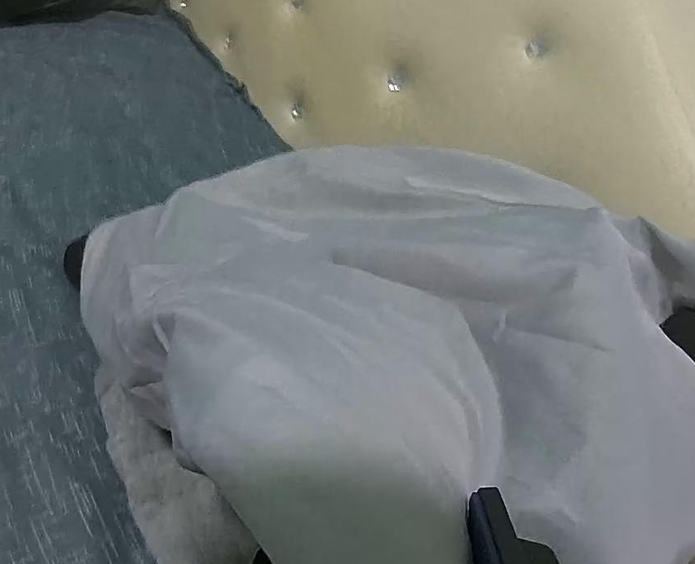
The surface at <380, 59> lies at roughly 44.5 cm from the camera.
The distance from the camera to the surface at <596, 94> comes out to 32.1 cm.
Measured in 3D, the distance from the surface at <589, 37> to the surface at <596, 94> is 4.7 cm.
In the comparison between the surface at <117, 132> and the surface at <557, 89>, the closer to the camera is the surface at <557, 89>.
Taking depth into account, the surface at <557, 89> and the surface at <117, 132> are 40.0 cm apart.
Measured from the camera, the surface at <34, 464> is 22.1 cm away.
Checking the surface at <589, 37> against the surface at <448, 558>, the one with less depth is the surface at <448, 558>.
